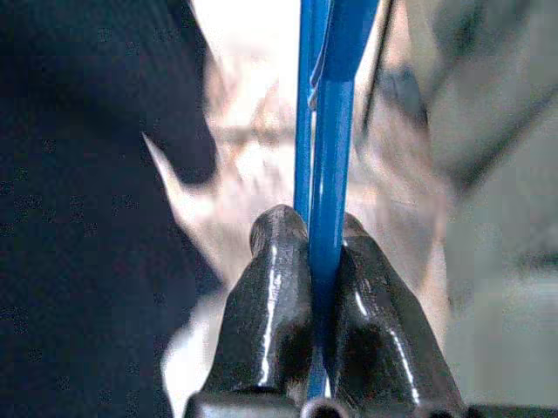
If you measured straight from point column 315, row 290 to point column 245, row 77 with a ruler, what would you get?
36.1 inches
If you measured straight from point column 284, row 303 to point column 413, row 306 with a ruler, what would you get?
0.9 inches
If you measured straight from point column 325, row 101 to point column 254, row 286 with a ruler, what would you get?
1.4 inches
Point column 245, row 77 is how far from the camera?
36.0 inches
Find the distance between point column 315, row 290 and the camera.
2.8 inches
For this image, determine the depth of point column 310, row 323.
2.4 inches
